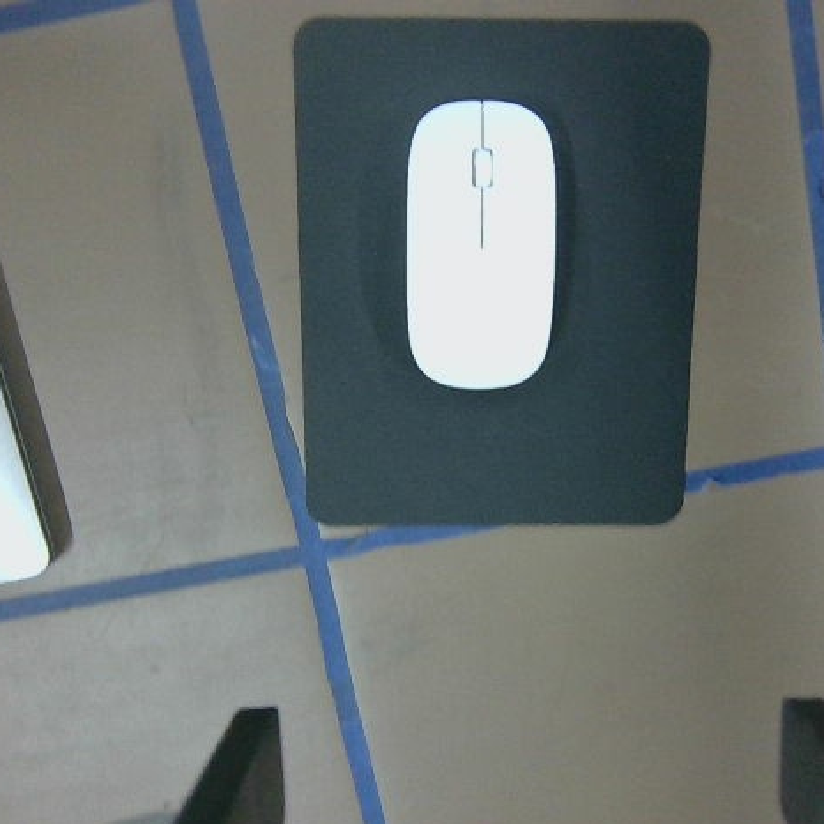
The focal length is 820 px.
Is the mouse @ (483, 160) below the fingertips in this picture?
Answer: no
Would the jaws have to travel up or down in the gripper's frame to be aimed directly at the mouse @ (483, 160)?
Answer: up
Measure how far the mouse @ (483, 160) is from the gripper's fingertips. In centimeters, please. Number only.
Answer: 22.1
